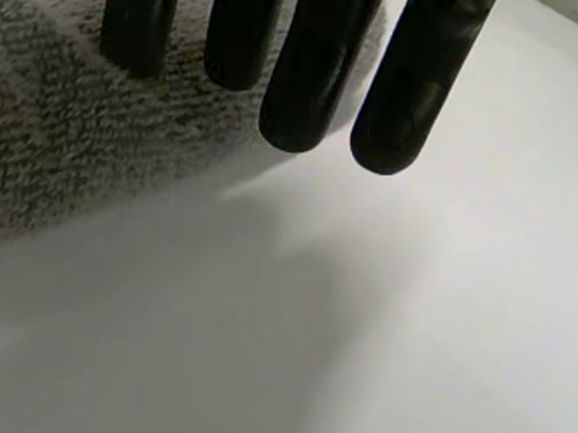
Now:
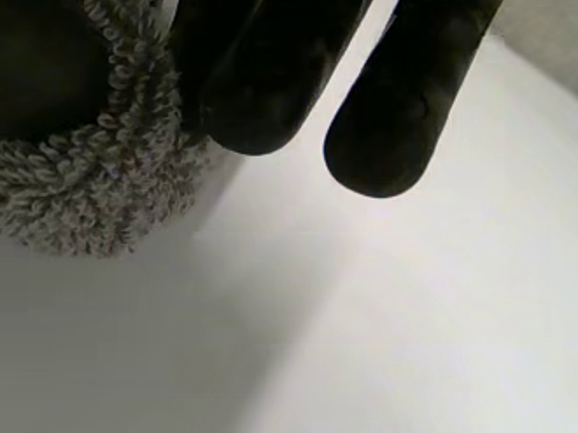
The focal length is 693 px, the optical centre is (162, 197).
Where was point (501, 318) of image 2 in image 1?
out of view
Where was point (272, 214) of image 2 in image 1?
[482, 306]
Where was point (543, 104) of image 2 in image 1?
out of view
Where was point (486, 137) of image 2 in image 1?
out of view
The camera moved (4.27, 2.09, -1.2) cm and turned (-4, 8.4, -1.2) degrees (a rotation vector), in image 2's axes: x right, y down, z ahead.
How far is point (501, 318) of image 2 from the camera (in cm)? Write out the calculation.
Match in image 1: out of view, so can't triangulate
Depth by eye ≈ 36.5 cm
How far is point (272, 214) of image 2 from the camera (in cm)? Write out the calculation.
Match in image 1: (482, 306)
Lens distortion: small
Corrected for the turn = (482, 306) rotated by (4, -8.4, 1.2) degrees = (362, 258)
Parallax in x = 362 − 272 = 90 px
Pixels from centre = 362 − 162 = 200 px
Depth = (focal length × move right − pixels from centre × move ahead) / parallax = (693 × 4.27 − 200 × (-1.2)) / 90 = (2959.11 − (-240)) / 90 = 3199.11 / 90 = 35.5 cm
